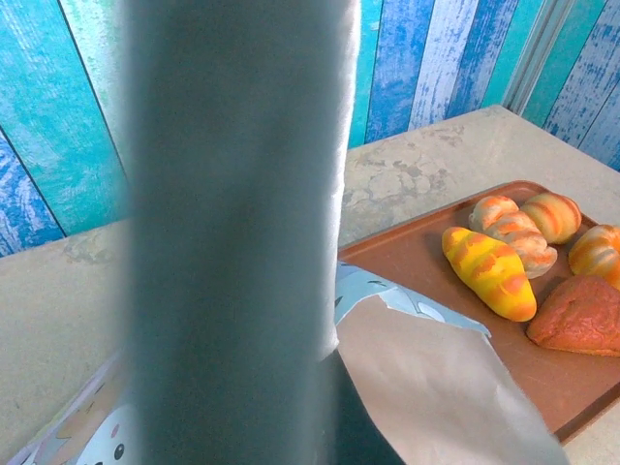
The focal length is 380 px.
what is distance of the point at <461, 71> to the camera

66.5cm.

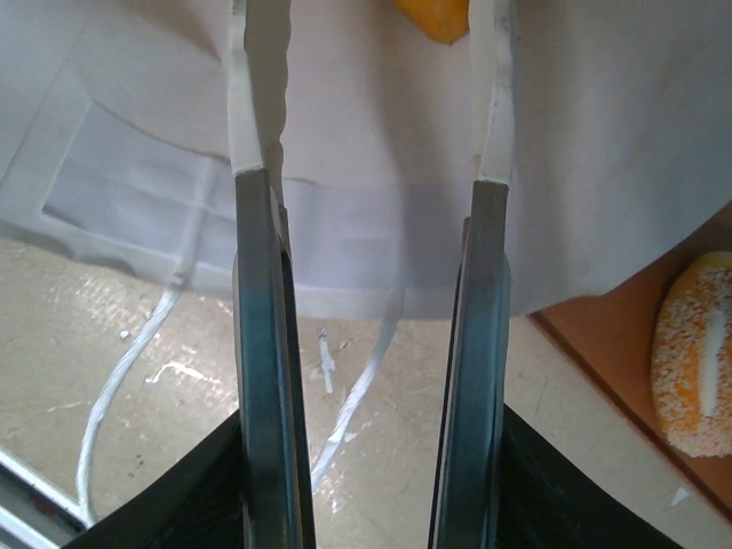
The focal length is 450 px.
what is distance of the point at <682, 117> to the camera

23.3cm.

